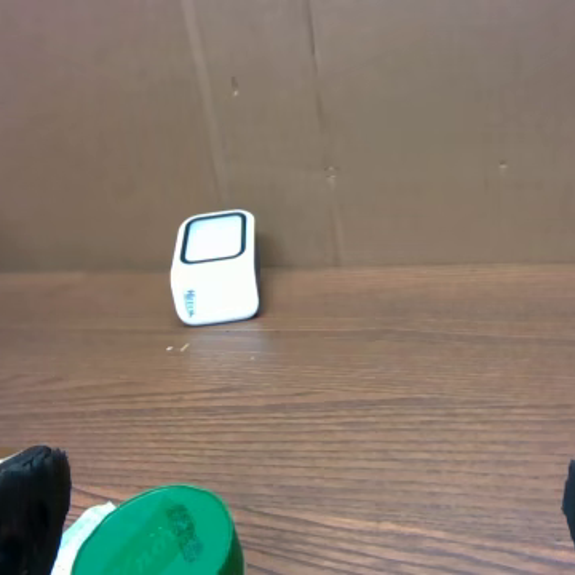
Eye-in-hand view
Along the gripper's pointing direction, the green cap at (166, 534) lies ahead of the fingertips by 81 millimetres.
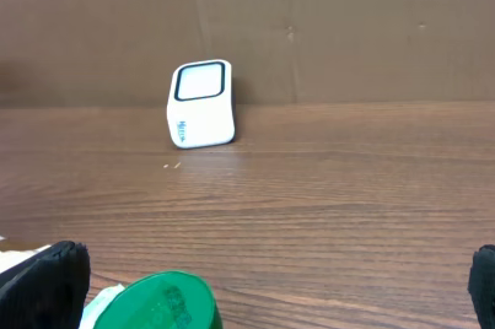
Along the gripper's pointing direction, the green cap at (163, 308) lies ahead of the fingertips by 81 millimetres.
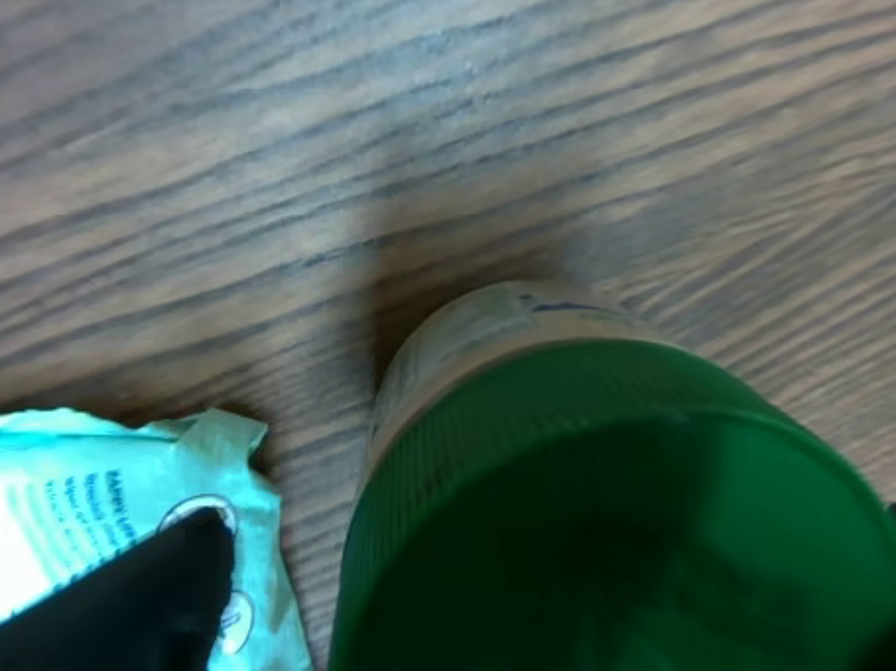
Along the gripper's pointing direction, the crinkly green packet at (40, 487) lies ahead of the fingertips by 11 millimetres.
